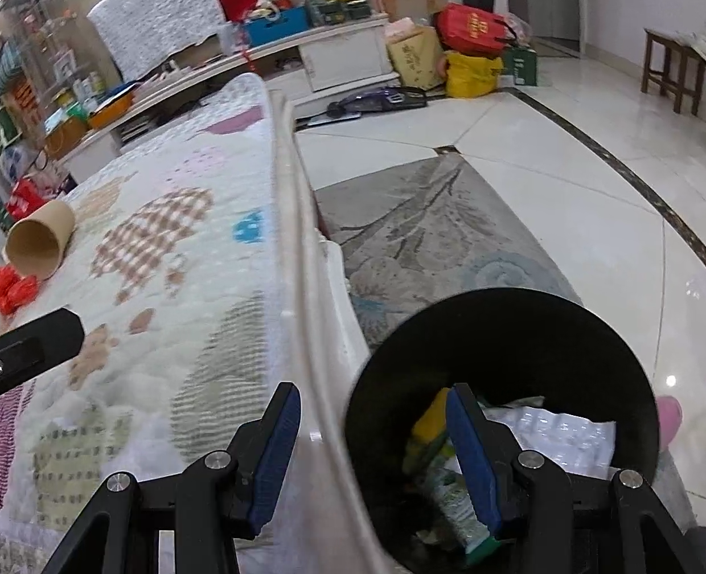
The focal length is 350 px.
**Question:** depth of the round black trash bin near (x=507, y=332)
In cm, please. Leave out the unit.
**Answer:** 25.6

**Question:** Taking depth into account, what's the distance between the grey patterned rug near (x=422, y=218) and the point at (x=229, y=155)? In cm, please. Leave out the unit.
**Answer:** 71.7

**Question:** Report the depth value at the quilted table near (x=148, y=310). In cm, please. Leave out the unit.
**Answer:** 19.3

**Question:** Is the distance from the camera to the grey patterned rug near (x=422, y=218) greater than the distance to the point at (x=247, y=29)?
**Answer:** no

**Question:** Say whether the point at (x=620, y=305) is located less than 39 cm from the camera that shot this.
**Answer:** no

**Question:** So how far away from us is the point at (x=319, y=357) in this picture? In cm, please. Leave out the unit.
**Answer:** 16.8

